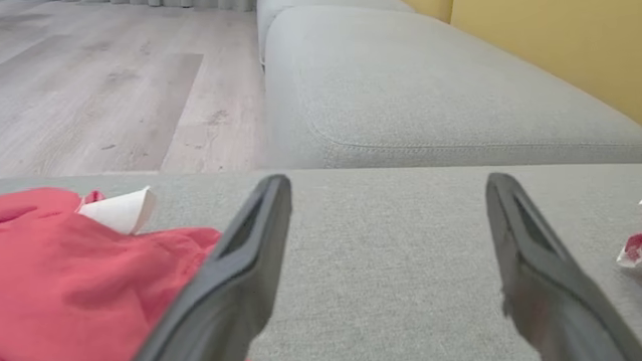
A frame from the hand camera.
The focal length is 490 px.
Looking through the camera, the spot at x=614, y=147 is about 0.672 meters away.
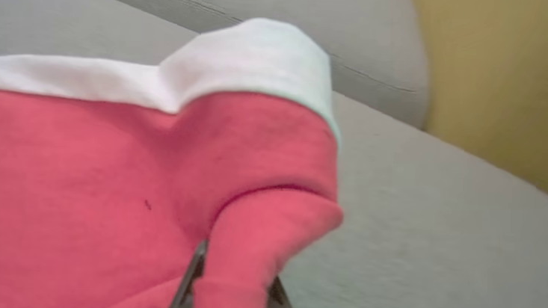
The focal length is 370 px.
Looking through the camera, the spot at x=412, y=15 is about 0.724 meters away.
